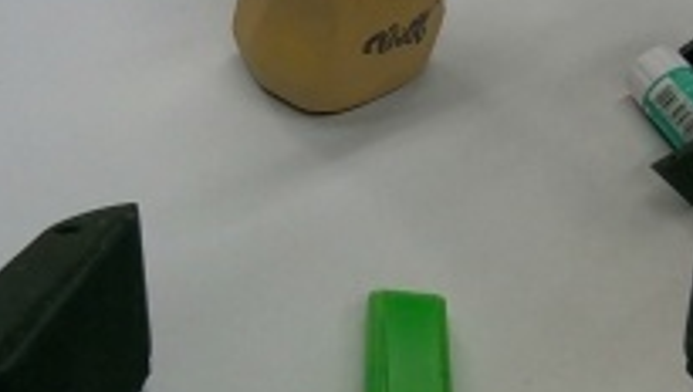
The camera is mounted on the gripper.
From this vantage point, how far off is point [299, 89]?
28 cm
Is point [349, 72] in excess of 13 cm from the lens? (yes/no)
yes
what depth is point [424, 214] at
26 cm
what depth is point [349, 319] at
22 cm
Checking: how far is point [86, 72] from my camera right now?
29 cm
depth check: point [133, 329] beyond point [474, 35]? (yes/no)
no
In the actual world, point [299, 89] is how far from point [86, 72]?
9 cm
Q: distance between point [349, 319] and point [133, 329]?
14 cm
